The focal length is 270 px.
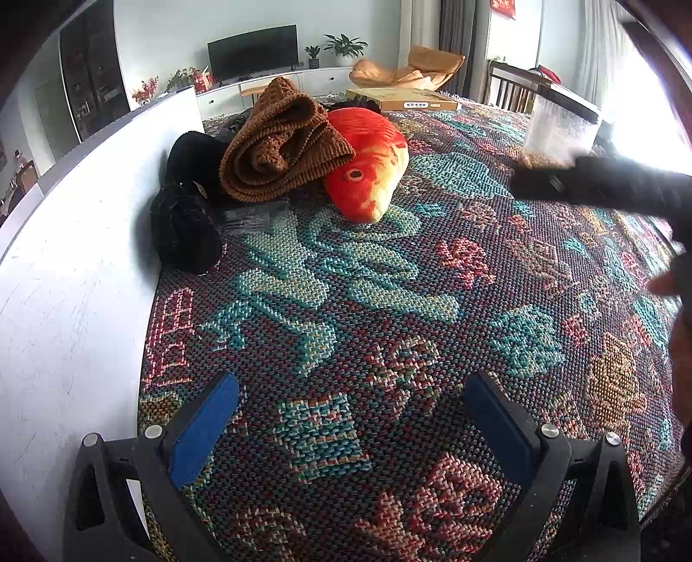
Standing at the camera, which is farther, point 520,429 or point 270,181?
point 270,181

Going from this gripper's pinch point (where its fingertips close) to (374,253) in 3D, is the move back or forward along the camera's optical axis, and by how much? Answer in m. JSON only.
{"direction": "forward", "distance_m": 0.029}

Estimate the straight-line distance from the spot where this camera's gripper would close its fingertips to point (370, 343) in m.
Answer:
0.018

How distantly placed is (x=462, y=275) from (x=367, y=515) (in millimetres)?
135

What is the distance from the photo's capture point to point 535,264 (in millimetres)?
156

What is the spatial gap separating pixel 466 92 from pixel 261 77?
1973mm

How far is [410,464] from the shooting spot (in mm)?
89

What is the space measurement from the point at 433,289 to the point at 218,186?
0.545ft

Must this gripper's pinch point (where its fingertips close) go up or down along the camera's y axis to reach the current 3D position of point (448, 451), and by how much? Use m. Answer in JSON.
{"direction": "down", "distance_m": 0.029}

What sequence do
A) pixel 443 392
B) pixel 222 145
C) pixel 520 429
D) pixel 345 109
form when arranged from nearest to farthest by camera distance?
pixel 520 429 < pixel 443 392 < pixel 222 145 < pixel 345 109

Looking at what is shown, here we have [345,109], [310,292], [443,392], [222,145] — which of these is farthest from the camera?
[345,109]

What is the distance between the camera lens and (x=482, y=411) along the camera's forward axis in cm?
8.9

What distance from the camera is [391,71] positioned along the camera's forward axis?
4.801 feet

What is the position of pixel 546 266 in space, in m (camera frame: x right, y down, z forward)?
(0.142, -0.022, 0.154)

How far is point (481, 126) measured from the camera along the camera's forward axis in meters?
0.326

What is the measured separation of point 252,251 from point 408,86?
6.200ft

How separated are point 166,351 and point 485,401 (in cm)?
15.6

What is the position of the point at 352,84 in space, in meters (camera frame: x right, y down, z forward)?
(0.022, -2.117, 2.028)

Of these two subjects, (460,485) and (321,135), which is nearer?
(460,485)

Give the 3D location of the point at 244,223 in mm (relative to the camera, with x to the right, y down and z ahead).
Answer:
(-76, -53, 176)

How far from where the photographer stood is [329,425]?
0.327ft

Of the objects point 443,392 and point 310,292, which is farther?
point 310,292

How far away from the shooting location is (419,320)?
0.131 meters

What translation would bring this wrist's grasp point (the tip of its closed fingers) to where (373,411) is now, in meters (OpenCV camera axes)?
(0.010, 0.013, -0.027)

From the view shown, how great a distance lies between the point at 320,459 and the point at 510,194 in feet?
0.854

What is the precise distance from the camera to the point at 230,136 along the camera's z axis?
0.605ft

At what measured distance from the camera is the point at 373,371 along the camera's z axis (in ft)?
0.379
